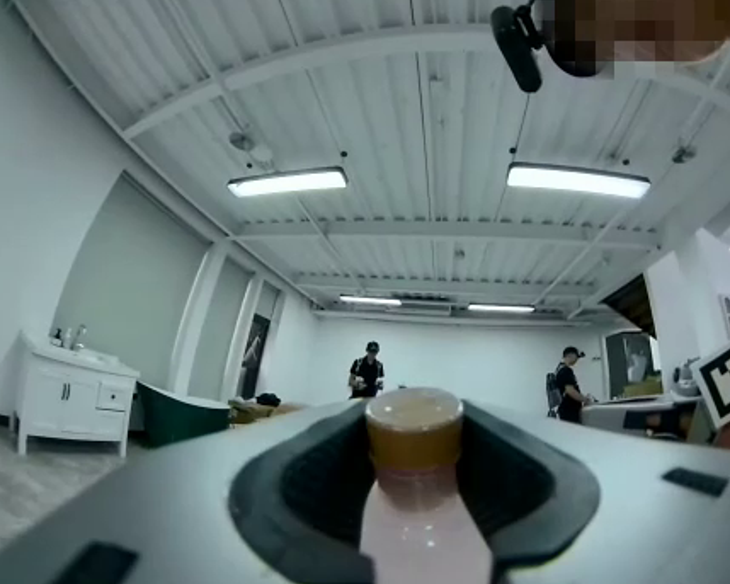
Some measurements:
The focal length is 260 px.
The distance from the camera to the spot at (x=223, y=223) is 302.7cm.
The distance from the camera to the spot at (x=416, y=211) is 252.1cm.
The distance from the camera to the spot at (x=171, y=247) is 269.8cm.
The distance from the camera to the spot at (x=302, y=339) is 499.5cm.
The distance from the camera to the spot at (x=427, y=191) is 220.3cm.
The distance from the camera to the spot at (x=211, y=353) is 338.4cm.
